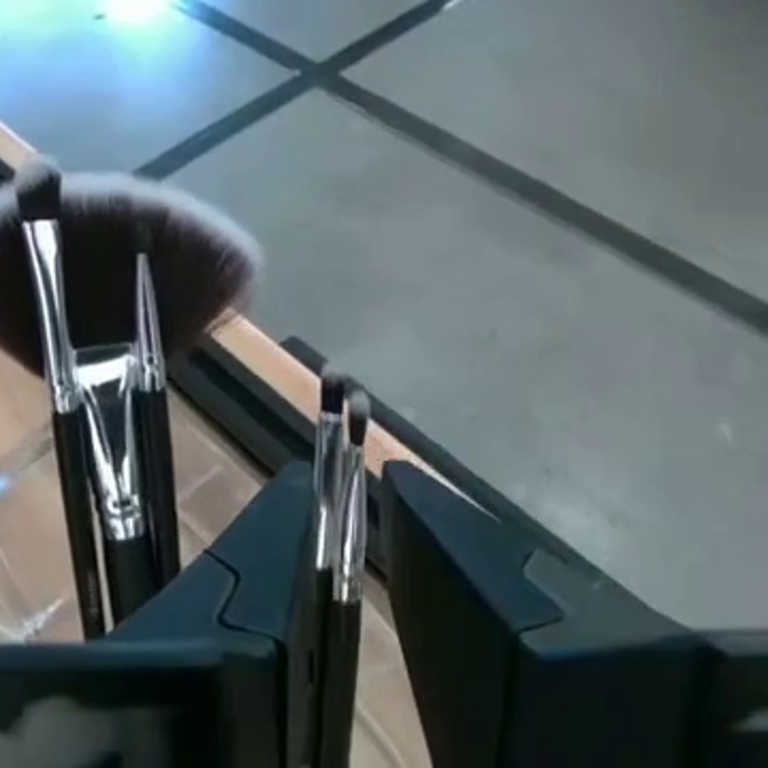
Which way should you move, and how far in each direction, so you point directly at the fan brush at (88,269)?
5.4 cm left, 2.6 cm up.
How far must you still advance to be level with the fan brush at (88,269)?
4.9 cm.
